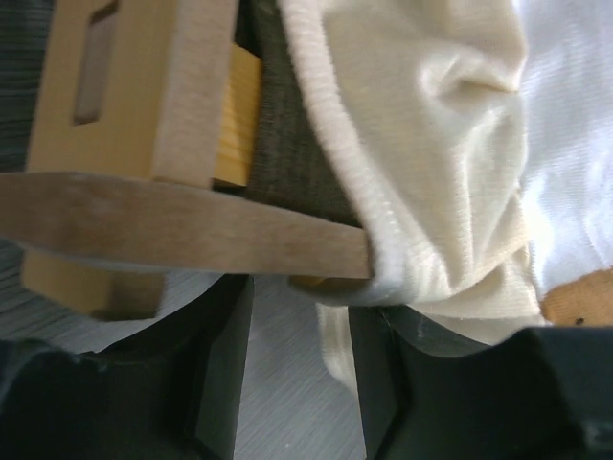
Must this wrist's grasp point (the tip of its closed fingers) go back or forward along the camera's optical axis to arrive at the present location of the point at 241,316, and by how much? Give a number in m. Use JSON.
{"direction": "back", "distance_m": 0.020}

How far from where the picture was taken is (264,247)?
0.07 metres

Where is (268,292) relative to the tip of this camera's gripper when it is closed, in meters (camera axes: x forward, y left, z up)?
(0.073, 0.020, -0.018)

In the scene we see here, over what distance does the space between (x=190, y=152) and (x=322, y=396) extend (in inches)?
10.23

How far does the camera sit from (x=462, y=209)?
11.6 cm

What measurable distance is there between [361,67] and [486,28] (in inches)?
1.85

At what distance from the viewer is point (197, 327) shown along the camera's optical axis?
0.288 feet

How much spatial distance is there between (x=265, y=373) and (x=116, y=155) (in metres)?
0.19

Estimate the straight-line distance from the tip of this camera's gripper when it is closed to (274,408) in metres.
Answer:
0.13

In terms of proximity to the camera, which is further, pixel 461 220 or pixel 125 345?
pixel 461 220

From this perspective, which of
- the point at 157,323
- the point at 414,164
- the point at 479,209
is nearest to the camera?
the point at 157,323

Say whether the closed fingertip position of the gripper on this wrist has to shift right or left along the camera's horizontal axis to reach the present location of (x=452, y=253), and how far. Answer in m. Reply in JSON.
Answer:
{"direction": "right", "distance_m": 0.049}

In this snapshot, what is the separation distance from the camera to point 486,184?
137 millimetres

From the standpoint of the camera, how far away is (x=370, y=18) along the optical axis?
0.11 metres

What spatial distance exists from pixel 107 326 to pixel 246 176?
9.7 cm

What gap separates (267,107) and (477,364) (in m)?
0.07

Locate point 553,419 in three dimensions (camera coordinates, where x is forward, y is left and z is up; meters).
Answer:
(0.035, -0.023, -0.018)

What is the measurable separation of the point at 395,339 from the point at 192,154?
0.06 meters

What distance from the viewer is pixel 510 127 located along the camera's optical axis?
0.446 ft

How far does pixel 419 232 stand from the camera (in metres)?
0.11

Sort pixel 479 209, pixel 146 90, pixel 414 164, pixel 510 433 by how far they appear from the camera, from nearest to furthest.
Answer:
1. pixel 510 433
2. pixel 146 90
3. pixel 414 164
4. pixel 479 209

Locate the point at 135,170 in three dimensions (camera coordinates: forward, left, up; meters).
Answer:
(0.061, 0.028, 0.010)

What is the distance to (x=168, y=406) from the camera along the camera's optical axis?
6.0 cm

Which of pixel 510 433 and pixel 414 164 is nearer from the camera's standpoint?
pixel 510 433

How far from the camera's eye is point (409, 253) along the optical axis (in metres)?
0.10

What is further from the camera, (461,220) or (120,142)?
(461,220)

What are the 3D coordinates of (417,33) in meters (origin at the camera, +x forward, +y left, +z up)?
(0.115, -0.034, 0.061)
